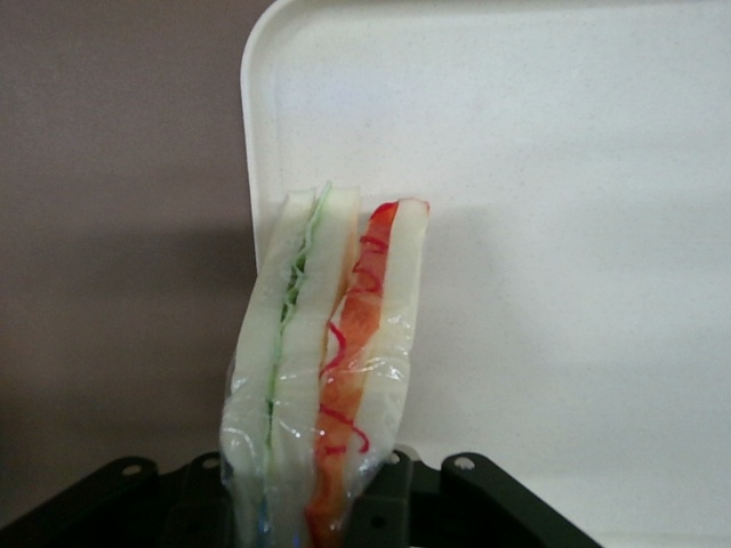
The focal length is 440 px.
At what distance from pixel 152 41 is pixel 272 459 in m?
0.18

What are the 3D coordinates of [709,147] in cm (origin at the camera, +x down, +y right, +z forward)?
(-5.4, 13.9, 18.0)

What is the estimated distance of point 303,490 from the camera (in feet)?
0.37

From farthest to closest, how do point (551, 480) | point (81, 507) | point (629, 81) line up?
point (551, 480) → point (629, 81) → point (81, 507)

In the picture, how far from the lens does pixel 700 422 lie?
0.21 metres

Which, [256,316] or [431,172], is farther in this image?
[431,172]

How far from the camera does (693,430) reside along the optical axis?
0.21 m

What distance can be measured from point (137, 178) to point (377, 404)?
0.16 meters

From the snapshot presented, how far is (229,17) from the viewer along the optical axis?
0.18 metres

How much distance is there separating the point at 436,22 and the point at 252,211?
0.361 ft

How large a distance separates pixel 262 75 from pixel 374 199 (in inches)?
2.75

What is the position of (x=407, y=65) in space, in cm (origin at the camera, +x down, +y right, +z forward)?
(-8.8, 1.6, 18.1)

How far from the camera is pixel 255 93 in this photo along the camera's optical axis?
18.8 centimetres

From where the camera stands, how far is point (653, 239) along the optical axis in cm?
19.0

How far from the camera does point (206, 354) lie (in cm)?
22.2

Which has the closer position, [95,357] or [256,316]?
[256,316]

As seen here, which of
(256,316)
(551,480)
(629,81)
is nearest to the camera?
(256,316)

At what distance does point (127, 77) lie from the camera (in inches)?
7.56

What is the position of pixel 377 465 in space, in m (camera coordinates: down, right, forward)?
(0.050, 0.002, 0.119)

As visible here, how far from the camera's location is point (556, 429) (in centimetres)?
21.6

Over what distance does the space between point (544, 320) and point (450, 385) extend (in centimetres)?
5.3

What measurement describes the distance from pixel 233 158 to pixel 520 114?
0.12 metres

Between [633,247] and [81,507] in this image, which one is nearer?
[81,507]
